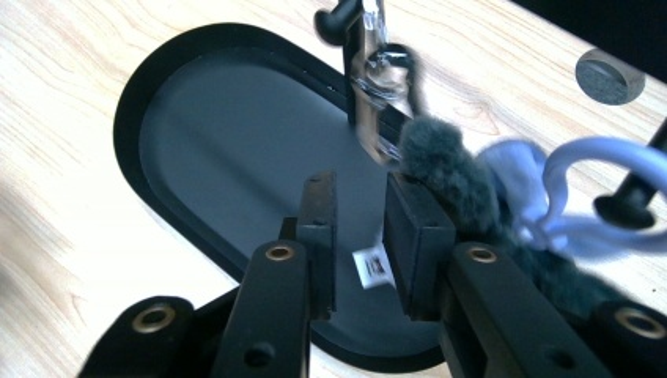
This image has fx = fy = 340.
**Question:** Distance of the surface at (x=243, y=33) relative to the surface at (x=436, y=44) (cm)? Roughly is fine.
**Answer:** 15 cm

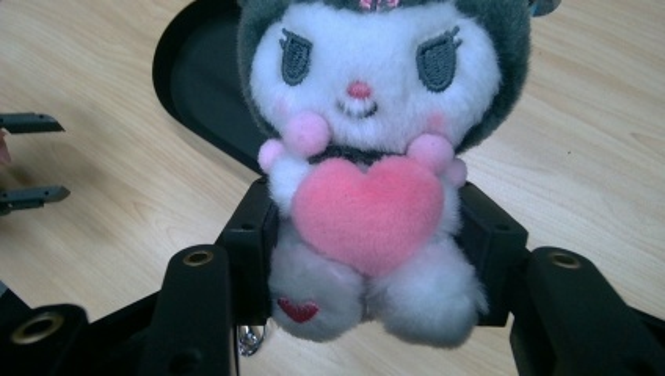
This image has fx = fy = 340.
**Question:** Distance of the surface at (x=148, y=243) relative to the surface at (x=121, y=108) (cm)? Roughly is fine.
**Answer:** 15 cm

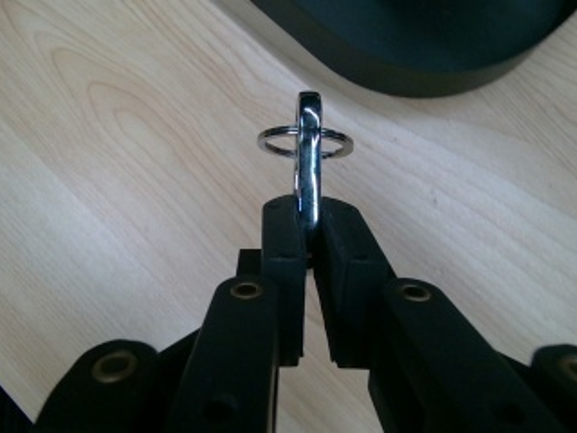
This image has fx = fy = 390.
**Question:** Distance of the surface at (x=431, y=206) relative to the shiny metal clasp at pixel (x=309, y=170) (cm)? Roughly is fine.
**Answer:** 12 cm

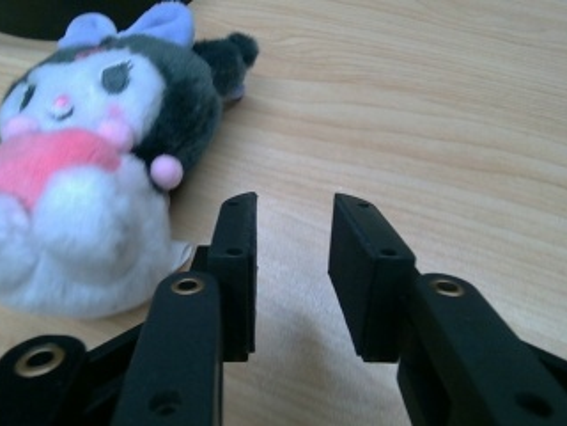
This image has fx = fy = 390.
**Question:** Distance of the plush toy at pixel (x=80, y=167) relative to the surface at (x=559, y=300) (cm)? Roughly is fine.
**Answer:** 16 cm

